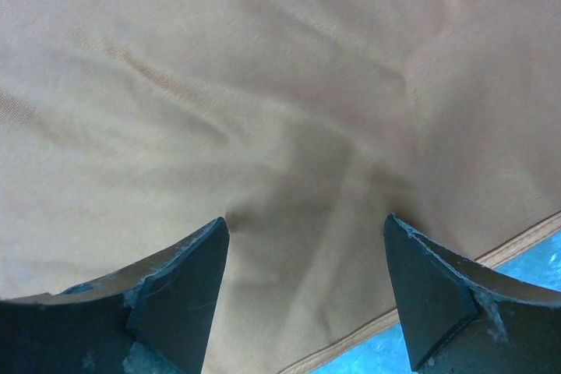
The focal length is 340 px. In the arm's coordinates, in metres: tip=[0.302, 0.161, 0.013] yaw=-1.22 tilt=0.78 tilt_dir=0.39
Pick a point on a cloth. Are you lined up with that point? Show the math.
Cloth: at (300, 117)
Spot straight below the gripper: (306, 223)
Error right in the image ≈ -0.003 m
Error up in the image ≈ 0.048 m
Image right, in the arm's axes = (cos(yaw), sin(yaw)) = (cos(-1.22), sin(-1.22)) = (0.344, -0.939)
Image up, in the arm's axes = (-sin(yaw), cos(yaw)) = (0.939, 0.344)
Move = error right × image right + error up × image up = -0.003 × (0.344, -0.939) + 0.048 × (0.939, 0.344) = (0.044, 0.019) m
New position = tip + move = (0.302, 0.161) + (0.044, 0.019) = (0.346, 0.180) m
Length of the move = √(0.044² + 0.019²) = 0.048 m
Lined up (within 0.02 m)? 0.048 ≥ 0.02, so no
